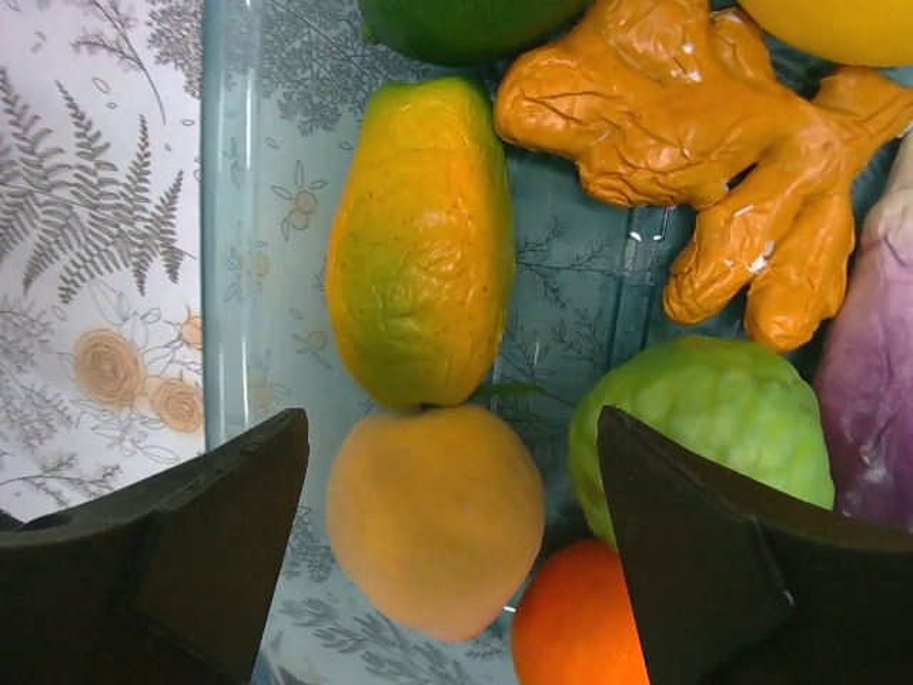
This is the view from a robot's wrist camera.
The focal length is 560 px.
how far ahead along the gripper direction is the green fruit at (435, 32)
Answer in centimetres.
9.3 cm
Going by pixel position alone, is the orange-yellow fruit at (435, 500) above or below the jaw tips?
below
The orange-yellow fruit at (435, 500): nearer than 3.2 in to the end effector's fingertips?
yes
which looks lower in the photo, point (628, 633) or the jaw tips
point (628, 633)
